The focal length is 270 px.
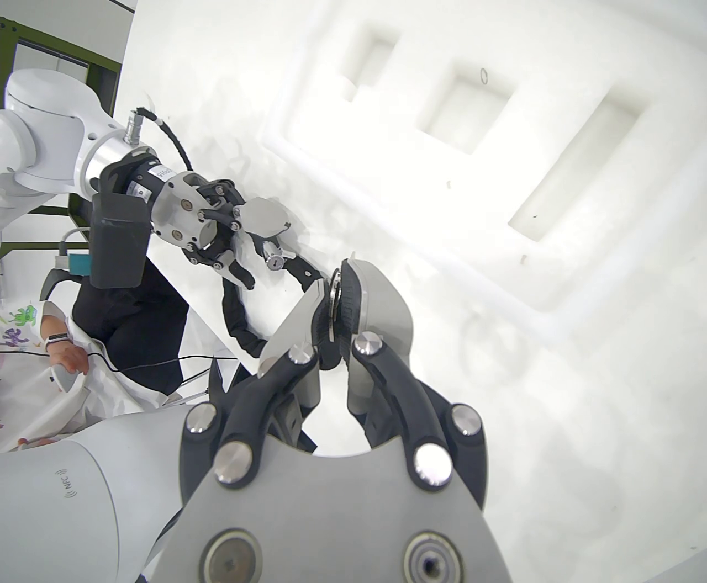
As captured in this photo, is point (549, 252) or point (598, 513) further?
point (598, 513)

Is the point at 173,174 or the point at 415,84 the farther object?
the point at 173,174

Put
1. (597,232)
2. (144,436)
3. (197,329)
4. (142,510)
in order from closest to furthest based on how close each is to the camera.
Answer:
(597,232)
(142,510)
(144,436)
(197,329)

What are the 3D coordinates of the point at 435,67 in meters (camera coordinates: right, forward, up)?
(0.065, 0.185, 0.154)

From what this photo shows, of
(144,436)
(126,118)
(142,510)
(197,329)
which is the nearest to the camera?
(142,510)

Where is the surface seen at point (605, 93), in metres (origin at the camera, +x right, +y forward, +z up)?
(0.151, 0.137, 0.107)

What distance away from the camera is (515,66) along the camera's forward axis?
159mm

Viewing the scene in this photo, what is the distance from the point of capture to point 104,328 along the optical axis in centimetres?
65.2

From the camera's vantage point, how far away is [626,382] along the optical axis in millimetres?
175

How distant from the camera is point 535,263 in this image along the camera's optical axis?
0.166 metres

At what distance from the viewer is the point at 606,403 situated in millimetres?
182

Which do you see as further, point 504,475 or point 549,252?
point 504,475

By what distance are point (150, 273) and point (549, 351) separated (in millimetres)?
724

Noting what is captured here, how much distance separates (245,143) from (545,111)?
31.6 centimetres

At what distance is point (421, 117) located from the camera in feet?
0.635

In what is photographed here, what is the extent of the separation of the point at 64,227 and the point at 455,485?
189.2 cm

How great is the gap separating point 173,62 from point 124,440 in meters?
0.579

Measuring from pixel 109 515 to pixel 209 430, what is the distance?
41.1 cm

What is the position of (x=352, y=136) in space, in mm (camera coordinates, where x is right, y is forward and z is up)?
(4, 220, 119)

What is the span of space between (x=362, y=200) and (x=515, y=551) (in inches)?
14.29

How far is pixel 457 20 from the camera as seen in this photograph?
172mm

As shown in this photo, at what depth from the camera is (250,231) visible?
264 millimetres

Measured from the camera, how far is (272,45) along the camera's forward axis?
29.1 centimetres
